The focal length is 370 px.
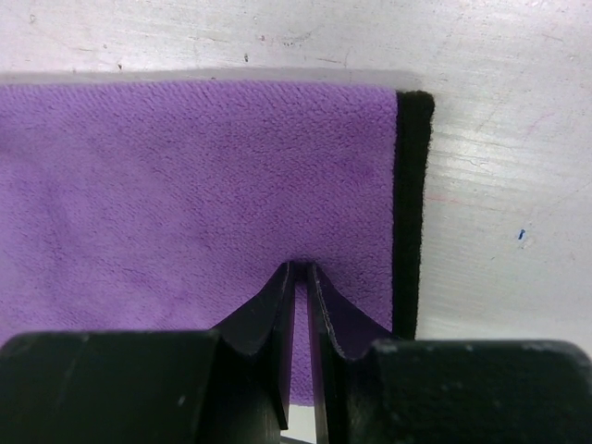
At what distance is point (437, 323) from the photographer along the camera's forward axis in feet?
0.515

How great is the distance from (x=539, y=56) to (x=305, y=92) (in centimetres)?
6.9

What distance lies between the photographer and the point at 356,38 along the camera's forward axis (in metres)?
0.109

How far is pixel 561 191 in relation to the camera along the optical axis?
0.395ft

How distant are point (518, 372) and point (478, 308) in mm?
131

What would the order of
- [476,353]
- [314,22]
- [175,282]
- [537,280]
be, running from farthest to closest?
[175,282]
[537,280]
[314,22]
[476,353]

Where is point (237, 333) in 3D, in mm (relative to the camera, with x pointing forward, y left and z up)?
(78, 14, -23)

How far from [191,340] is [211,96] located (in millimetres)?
102

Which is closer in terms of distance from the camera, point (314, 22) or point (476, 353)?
point (476, 353)

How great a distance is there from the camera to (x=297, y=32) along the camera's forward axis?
11.1cm

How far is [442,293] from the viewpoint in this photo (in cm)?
14.9

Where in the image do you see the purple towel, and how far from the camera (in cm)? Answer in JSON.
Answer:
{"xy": [185, 184], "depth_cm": 14.2}

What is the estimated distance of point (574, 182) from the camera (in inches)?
4.65

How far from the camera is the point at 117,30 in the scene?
120mm

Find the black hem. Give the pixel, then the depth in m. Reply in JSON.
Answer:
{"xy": [411, 212], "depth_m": 0.133}

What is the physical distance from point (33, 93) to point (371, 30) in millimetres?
123

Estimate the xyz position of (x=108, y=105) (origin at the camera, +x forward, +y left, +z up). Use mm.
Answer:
(131, 71, 44)

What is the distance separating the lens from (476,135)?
11.6 cm

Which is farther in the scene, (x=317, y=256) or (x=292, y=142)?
(x=317, y=256)
